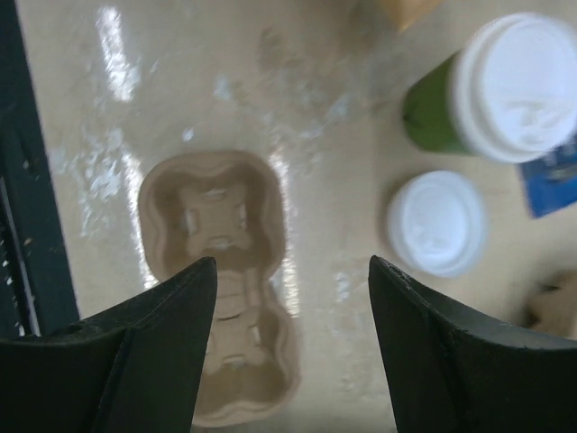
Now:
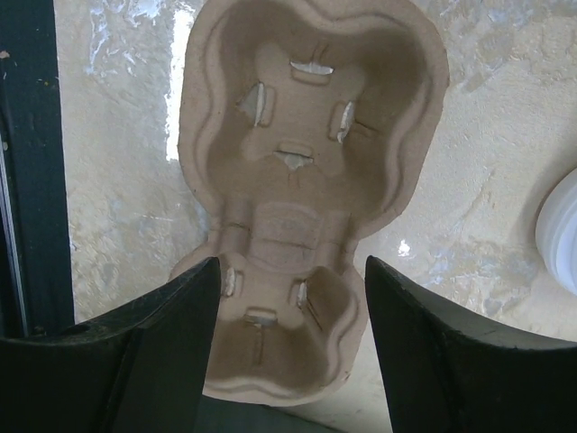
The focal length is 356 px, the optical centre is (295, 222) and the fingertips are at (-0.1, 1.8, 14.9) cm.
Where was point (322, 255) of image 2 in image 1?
[252, 298]
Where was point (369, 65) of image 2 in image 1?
[245, 180]
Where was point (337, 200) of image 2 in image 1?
[250, 261]
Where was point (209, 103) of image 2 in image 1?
[156, 230]
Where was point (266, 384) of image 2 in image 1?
[246, 404]
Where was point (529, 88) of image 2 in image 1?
[342, 163]
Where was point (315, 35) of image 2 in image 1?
[204, 179]
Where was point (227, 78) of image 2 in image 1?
[163, 214]
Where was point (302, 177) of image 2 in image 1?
[226, 255]
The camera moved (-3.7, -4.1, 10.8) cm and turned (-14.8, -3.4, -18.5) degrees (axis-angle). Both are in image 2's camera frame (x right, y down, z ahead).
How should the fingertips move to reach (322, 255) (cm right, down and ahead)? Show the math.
Match in image 1: (252, 298)
Lens distortion: small
Without the rotation = (252, 298) rotated by (14.8, 3.4, 18.5) degrees = (267, 193)
Shift in y = 193 - 255 = -62 px
Pixels from centre = 193 - 222 = -29 px
Depth = (focal length · move down - pixels from centre · move ahead) / shift = (356 · (-4.1) - (-29) · 10.8) / (-62) = (-1459.6 - (-313.2)) / (-62) = -1146.4 / (-62) = 18.5 cm
Right of the camera = (x - centre x) · depth / focal length = (322 - 295) · 18.5 / 356 = 1.4 cm
Down from the camera = (y - centre y) · depth / focal length = (255 - 222) · 18.5 / 356 = 1.7 cm
Offset = (right, down, depth) - fingertips = (1.4, 1.7, 18.5) - (-0.1, 1.8, 14.9) = (1.5, -0.1, 3.6) cm
Would closing now pinch that exact spot? no
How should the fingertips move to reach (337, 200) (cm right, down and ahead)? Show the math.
Match in image 1: (250, 261)
Lens distortion: small
Without the rotation = (250, 261) rotated by (14.8, 3.4, 18.5) degrees = (276, 157)
Shift in x = 276 - 337 = -61 px
Pixels from centre = 276 - 295 = -19 px
Depth = (focal length · move right - pixels from centre · move ahead) / shift = (356 · (-3.7) - (-19) · 10.8) / (-61) = (-1317.2 - (-205.2)) / (-61) = -1112 / (-61) = 18.2 cm
Right of the camera = (x - centre x) · depth / focal length = (337 - 295) · 18.2 / 356 = 2.1 cm
Down from the camera = (y - centre y) · depth / focal length = (200 - 222) · 18.2 / 356 = -1.1 cm
Offset = (right, down, depth) - fingertips = (2.1, -1.1, 18.2) - (-0.1, 1.8, 14.9) = (2.2, -2.9, 3.3) cm
Would closing now pinch that exact spot? no
